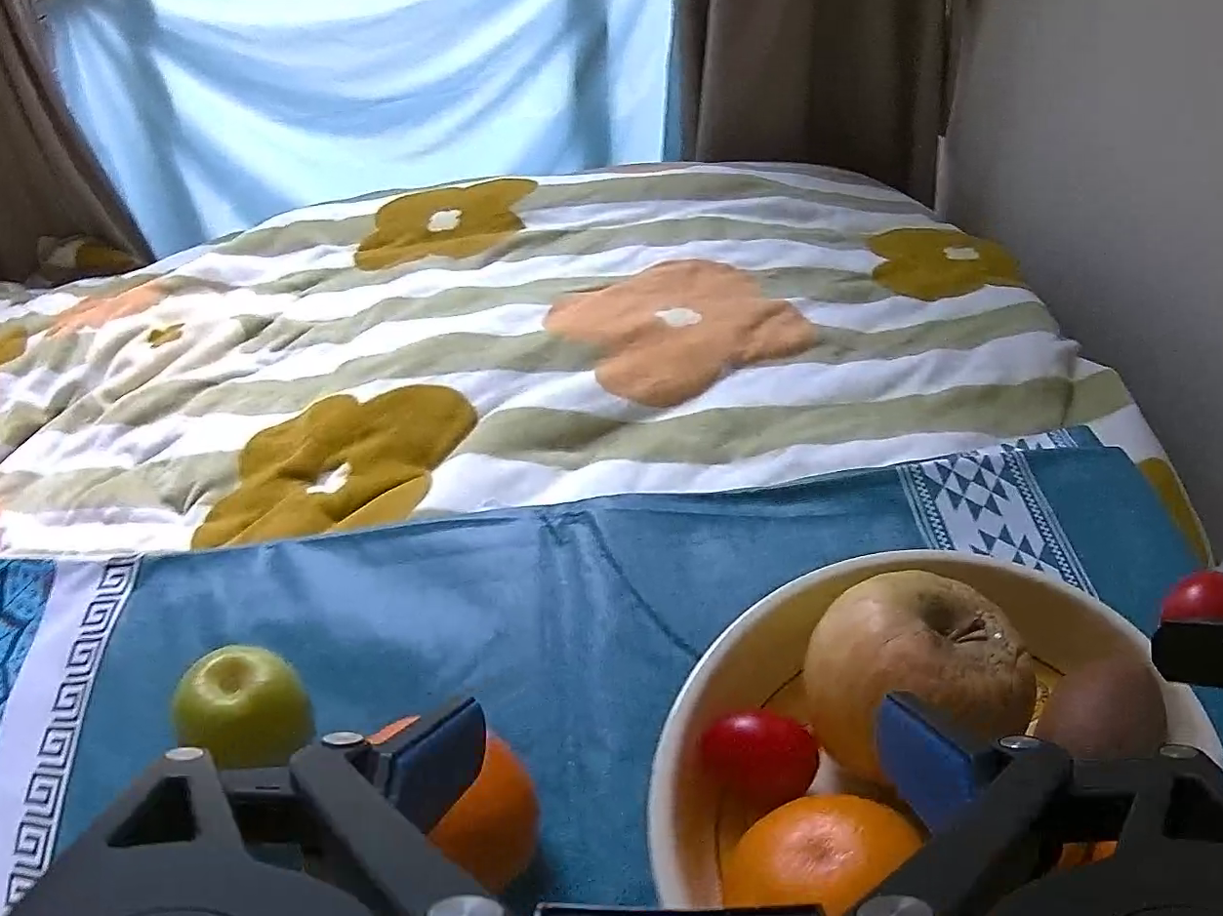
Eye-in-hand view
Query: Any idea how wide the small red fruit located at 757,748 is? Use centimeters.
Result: 4
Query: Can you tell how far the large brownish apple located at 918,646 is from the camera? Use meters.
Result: 0.19
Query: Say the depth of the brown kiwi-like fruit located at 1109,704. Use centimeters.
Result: 21
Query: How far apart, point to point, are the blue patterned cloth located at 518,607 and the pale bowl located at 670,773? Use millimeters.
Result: 113
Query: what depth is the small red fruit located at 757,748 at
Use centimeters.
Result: 21
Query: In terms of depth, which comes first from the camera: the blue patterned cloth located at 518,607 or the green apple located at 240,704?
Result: green apple
